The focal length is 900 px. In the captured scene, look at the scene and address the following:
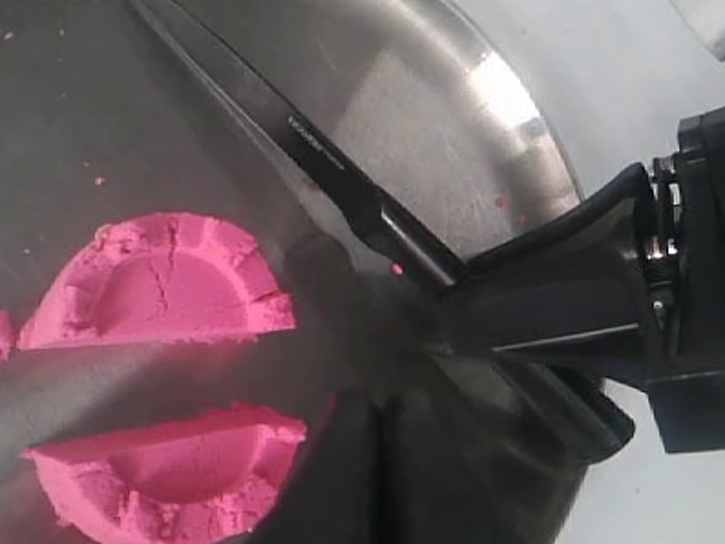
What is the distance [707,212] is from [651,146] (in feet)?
0.57

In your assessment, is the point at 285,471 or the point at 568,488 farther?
the point at 568,488

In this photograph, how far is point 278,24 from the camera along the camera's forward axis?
12.65 inches

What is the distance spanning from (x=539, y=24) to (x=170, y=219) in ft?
0.67

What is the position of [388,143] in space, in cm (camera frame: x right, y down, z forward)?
(0.9, -4.8, 32.9)

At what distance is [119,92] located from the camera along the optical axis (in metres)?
0.29

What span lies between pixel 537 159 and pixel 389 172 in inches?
2.43

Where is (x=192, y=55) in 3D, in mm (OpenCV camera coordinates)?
(-57, -73, 301)

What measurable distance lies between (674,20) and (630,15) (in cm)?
2.8

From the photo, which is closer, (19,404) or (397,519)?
(397,519)

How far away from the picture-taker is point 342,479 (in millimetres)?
93

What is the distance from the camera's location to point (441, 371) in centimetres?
31.5

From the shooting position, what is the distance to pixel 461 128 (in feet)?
1.13

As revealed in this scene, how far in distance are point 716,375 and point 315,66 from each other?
0.18m

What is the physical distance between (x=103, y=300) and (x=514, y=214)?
0.17 m

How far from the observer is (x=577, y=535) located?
0.32 metres

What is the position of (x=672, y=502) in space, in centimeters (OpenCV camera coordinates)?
(11.6, 8.6, 34.4)

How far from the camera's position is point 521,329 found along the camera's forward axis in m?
0.24

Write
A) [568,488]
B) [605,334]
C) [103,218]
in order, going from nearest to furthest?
[605,334] → [103,218] → [568,488]

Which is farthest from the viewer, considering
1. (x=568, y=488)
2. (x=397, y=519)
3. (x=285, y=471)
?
(x=568, y=488)

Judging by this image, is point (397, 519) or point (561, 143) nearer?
point (397, 519)

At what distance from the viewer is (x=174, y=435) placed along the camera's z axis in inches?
9.74

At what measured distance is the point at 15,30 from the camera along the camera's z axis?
27.6 cm
